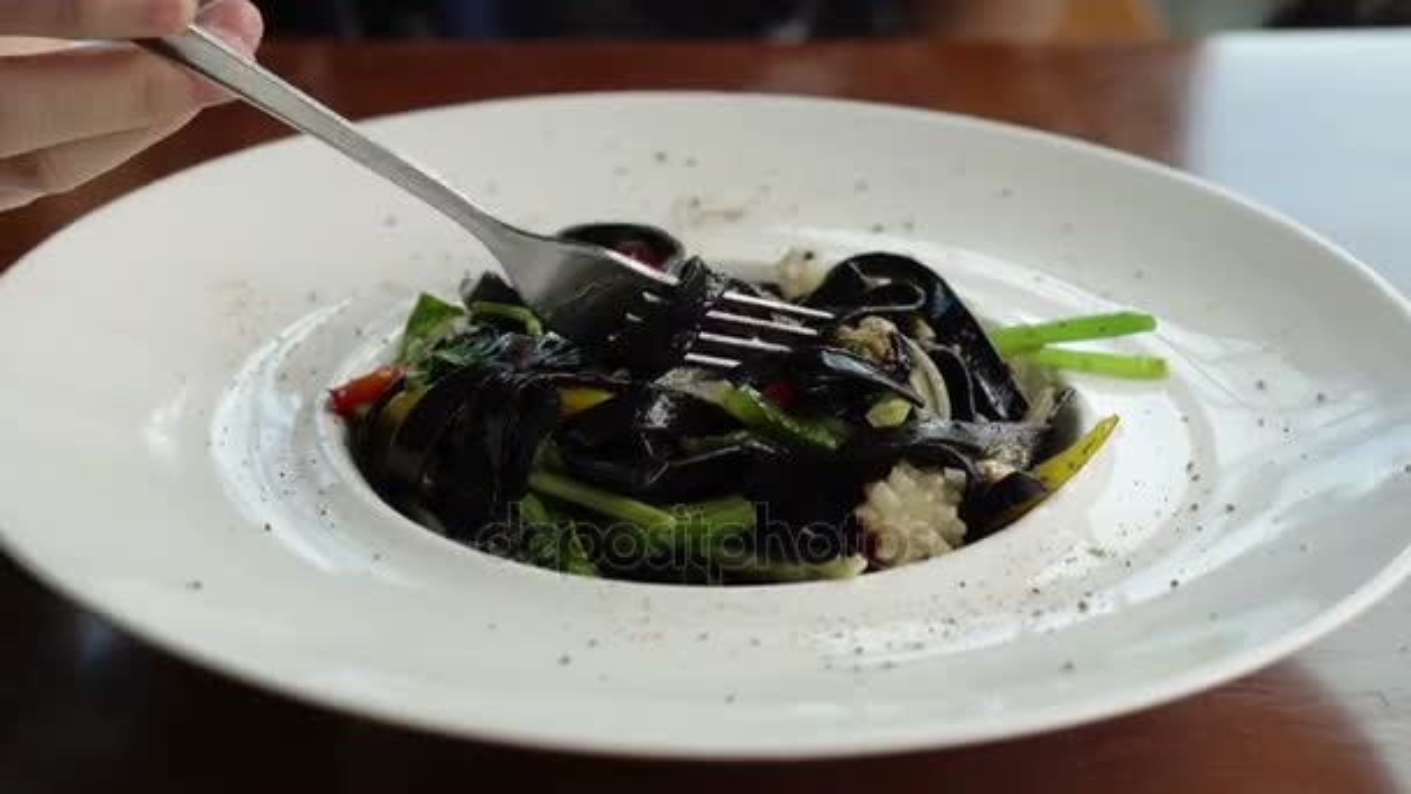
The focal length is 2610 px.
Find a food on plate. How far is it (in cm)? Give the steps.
Pixel: (727, 439)
Edge pixels: (351, 439), (1159, 370)
Apparent span = sqrt((1159 - 351)**2 + (439 - 370)**2) = 811 px
Physical span ~ 16.1 cm
Depth = focal length * physical span / apparent span = 2610 * 16.1 / 811 = 51.8 cm
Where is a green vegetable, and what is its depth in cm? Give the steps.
Pixel: (1071, 330)
Edge pixels: (992, 342), (1154, 319)
Apparent span = sqrt((1154 - 992)**2 + (342 - 319)**2) = 164 px
Physical span ~ 3.5 cm
Depth = focal length * physical span / apparent span = 2610 * 3.5 / 164 = 55.7 cm
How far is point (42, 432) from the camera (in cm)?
47.8
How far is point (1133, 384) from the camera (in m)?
0.547
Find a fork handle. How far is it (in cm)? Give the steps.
Pixel: (323, 128)
Edge pixels: (142, 40), (509, 244)
Apparent span = sqrt((509 - 142)**2 + (244 - 40)**2) = 420 px
Physical span ~ 7.7 cm
Depth = focal length * physical span / apparent span = 2610 * 7.7 / 420 = 47.9 cm
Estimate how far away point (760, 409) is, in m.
0.519
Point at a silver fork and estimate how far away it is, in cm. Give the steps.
Pixel: (525, 258)
Edge pixels: (145, 40), (785, 351)
Apparent span = sqrt((785 - 145)**2 + (351 - 40)**2) = 712 px
Physical span ~ 14.4 cm
Depth = focal length * physical span / apparent span = 2610 * 14.4 / 712 = 52.8 cm
